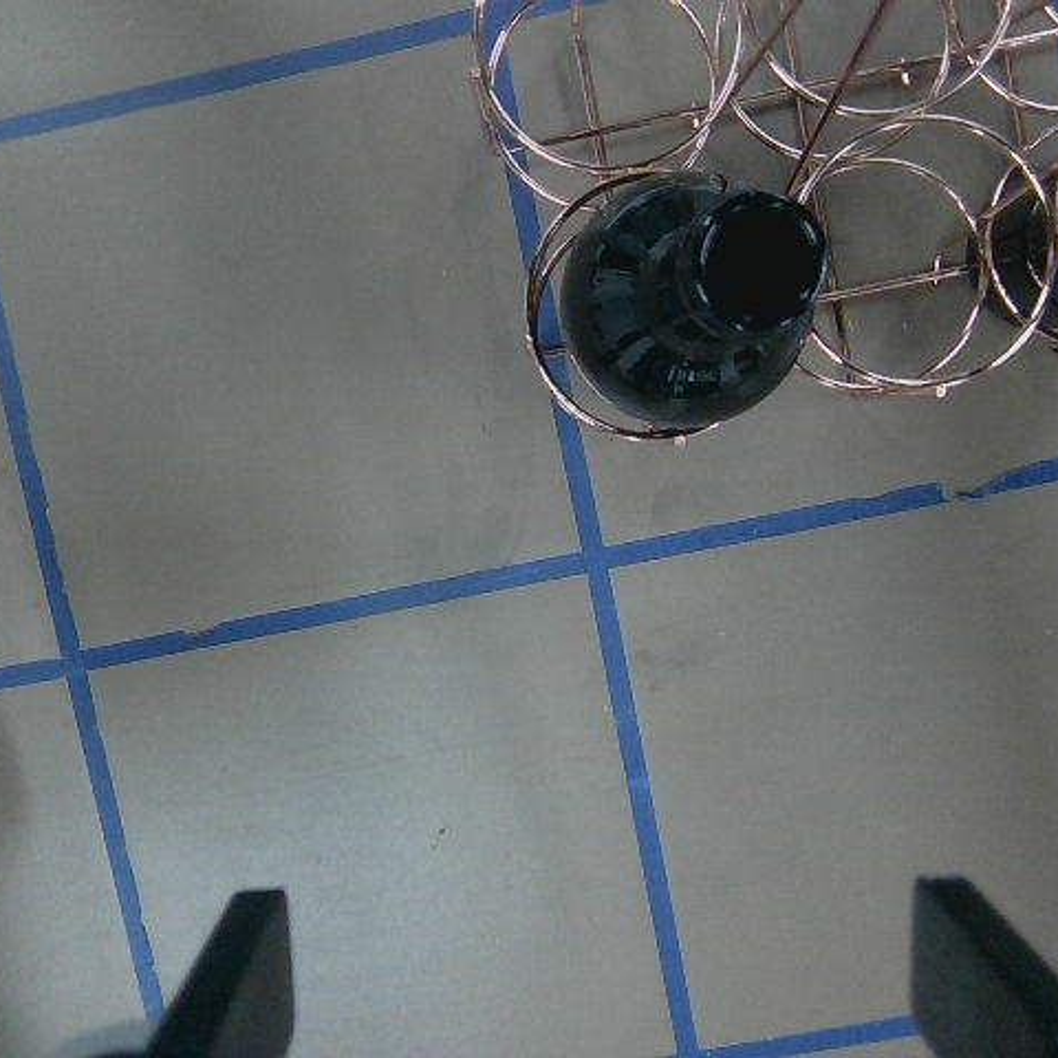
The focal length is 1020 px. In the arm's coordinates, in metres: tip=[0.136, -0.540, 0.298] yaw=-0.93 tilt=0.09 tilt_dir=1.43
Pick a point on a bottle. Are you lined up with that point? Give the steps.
Bottle: at (697, 274)
Spot straight below the gripper: (589, 637)
Error right in the picture ≈ 0.020 m
Error up in the picture ≈ 0.106 m
Picture right, in the arm's axes = (cos(yaw), sin(yaw)) = (cos(-0.93), sin(-0.93)) = (0.598, -0.802)
Picture up, in the arm's axes = (-sin(yaw), cos(yaw)) = (0.802, 0.598)
Move = error right · picture right + error up · picture up = 0.020 · (0.598, -0.802) + 0.106 · (0.802, 0.598) = (0.097, 0.047) m
New position = tip + move = (0.136, -0.540) + (0.097, 0.047) = (0.233, -0.493) m
Distance to move = √(0.097² + 0.047²) = 0.108 m
Lined up (within 0.02 m)? 0.108 ≥ 0.02, so no
